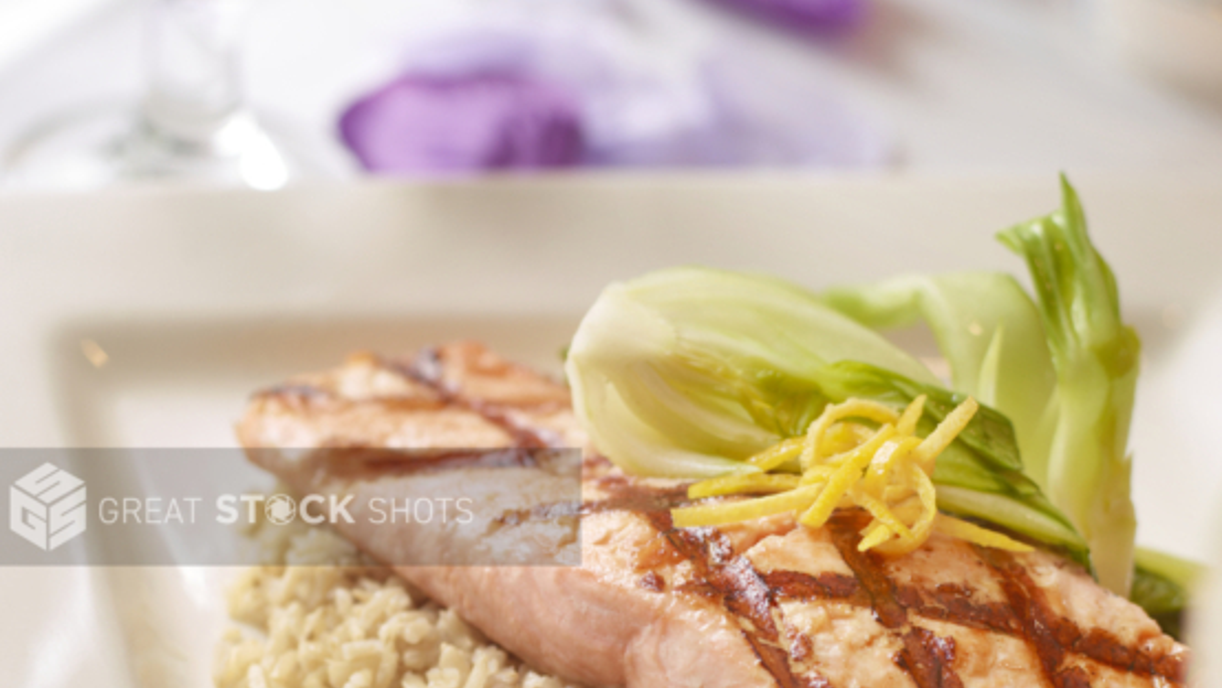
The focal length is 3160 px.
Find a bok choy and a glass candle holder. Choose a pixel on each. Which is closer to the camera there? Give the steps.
Bok choy: at (830, 351), depth ≈ 49.1 cm
Glass candle holder: at (1216, 12), depth ≈ 63.8 cm
Comparison: 49.1 < 63.8
Answer: bok choy
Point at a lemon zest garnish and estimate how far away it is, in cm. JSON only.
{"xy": [850, 479], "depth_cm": 45.8}
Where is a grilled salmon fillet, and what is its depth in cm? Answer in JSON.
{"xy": [810, 660], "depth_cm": 45.2}
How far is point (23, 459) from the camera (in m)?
0.491
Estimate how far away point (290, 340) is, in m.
0.534
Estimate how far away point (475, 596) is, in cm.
47.8
